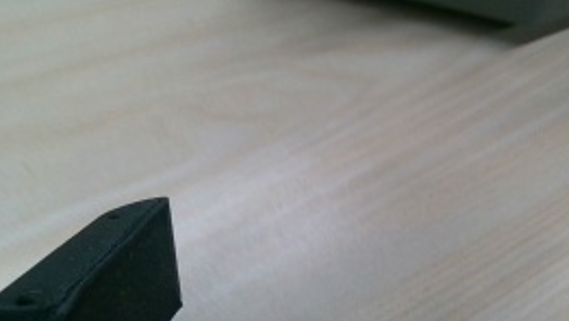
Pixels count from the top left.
Give me the range from the camera to point column 465, row 220. Report lengths in centimeters. No need to be exact. Answer in a sentence.
=> Point column 465, row 220 has a depth from the camera of 14 cm.
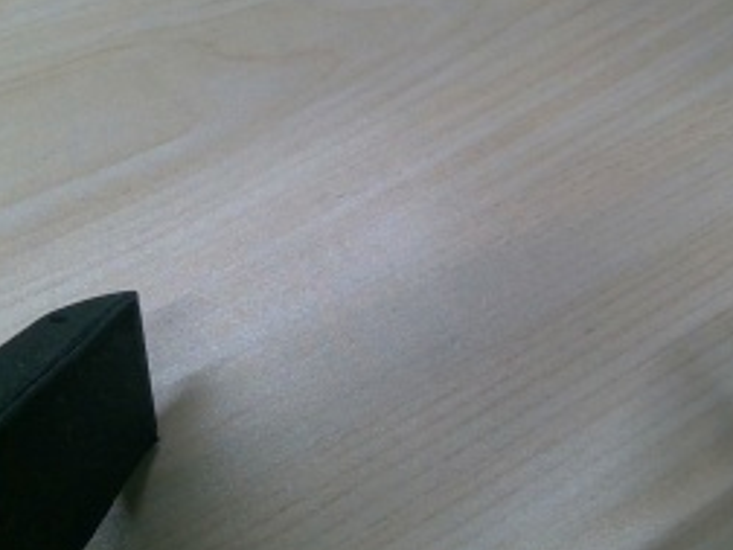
Give me the range from the camera to point column 542, row 312. Report lengths in centimeters. No need to be exact. Answer in a sentence.
=> Point column 542, row 312 has a depth from the camera of 11 cm.
